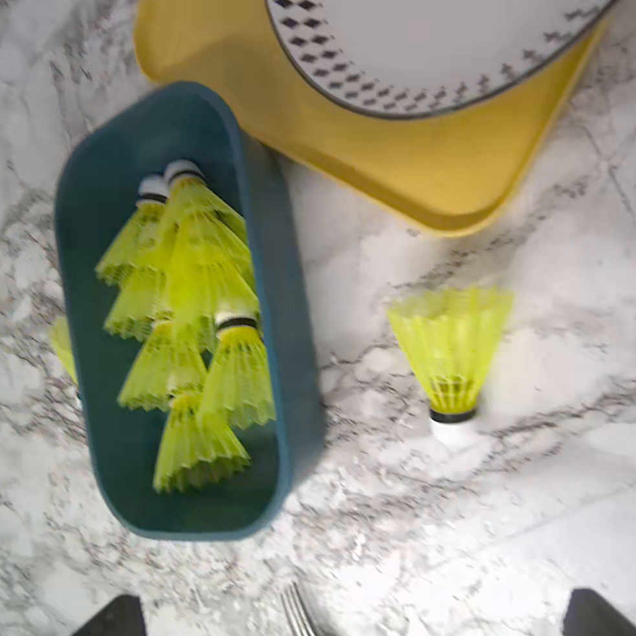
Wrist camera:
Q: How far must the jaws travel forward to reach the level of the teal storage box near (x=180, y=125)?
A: 9.6 inches
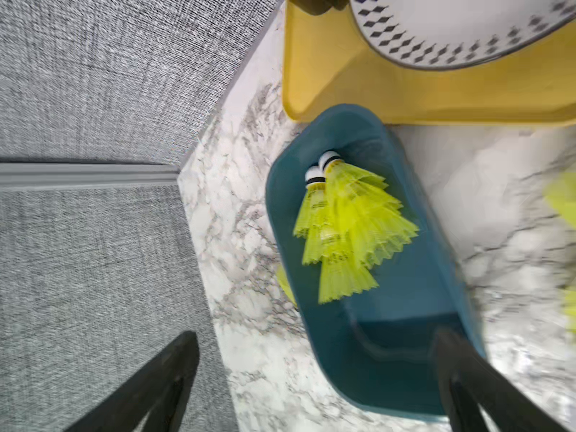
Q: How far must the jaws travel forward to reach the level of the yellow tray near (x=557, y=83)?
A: 4.7 inches
